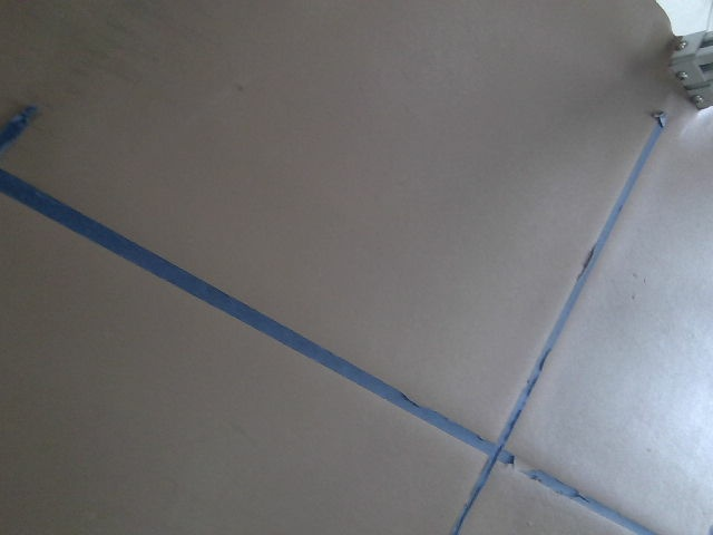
I want to know how far point 602,241 is from the camera. Answer: approximately 453mm
Give me the depth of point 15,76. Answer: approximately 244mm
Say the depth of point 231,336. Answer: approximately 308mm
